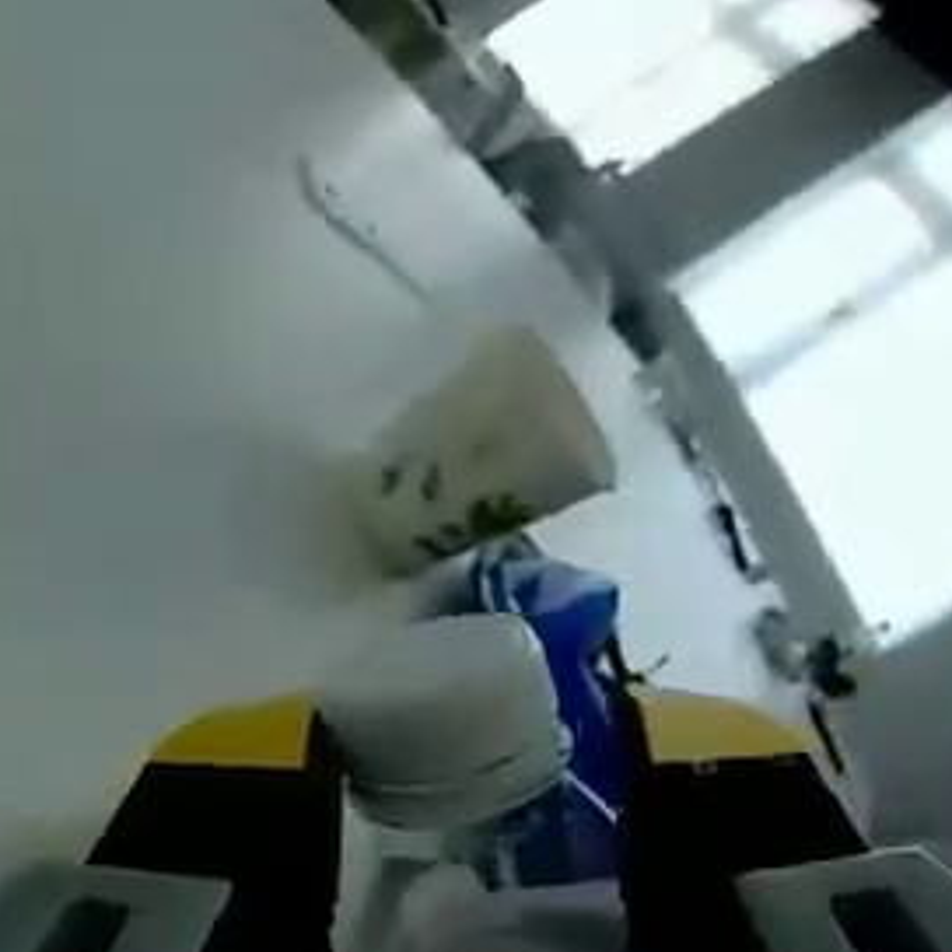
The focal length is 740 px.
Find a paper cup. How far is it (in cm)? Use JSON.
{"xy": [502, 446], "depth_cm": 23.1}
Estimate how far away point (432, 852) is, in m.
0.180
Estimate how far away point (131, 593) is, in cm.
15.4
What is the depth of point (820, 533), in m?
2.304
